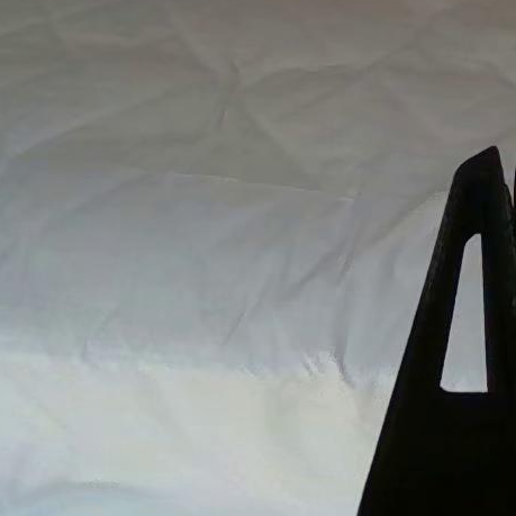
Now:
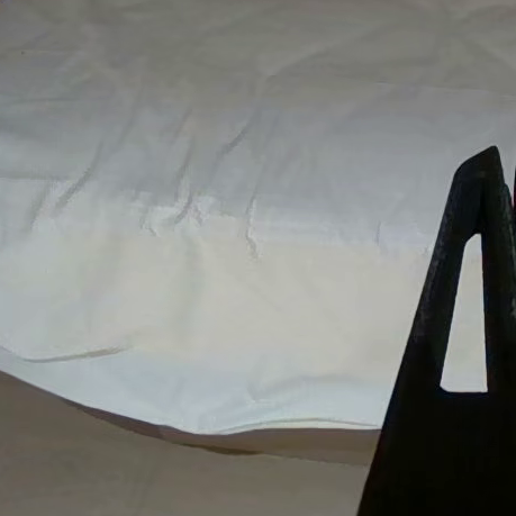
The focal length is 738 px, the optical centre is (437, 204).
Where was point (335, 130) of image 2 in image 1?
[60, 226]
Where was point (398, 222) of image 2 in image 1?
[105, 337]
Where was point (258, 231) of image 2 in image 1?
out of view
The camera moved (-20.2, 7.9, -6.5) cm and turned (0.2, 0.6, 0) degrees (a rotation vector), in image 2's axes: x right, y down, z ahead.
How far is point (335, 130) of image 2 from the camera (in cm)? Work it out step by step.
In image 1: (60, 226)
Lens distortion: small
Without the rotation = (60, 226) rotated by (-0.2, -0.6, 0) degrees = (50, 229)
Disparity in x = 50 − 335 = -285 px
Pixels from centre = 50 − 437 = -387 px
Depth = (focal length × move right − pixels from centre × move ahead) ÷ disparity = (738 × (-20.2) − (-387) × (-6.5)) ÷ (-285) = (-14907.6 − 2515.5) ÷ (-285) = -17423.1 ÷ (-285) = 61.1 cm
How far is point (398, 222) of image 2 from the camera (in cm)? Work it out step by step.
In image 1: (105, 337)
Lens distortion: small
Without the rotation = (105, 337) rotated by (-0.2, -0.6, 0) degrees = (95, 340)
Disparity in x = 95 − 398 = -303 px
Pixels from centre = 95 − 437 = -342 px
Depth = (focal length × move right − pixels from centre × move ahead) ÷ disparity = (738 × (-20.2) − (-342) × (-6.5)) ÷ (-303) = (-14907.6 − 2223) ÷ (-303) = -17130.6 ÷ (-303) = 56.5 cm
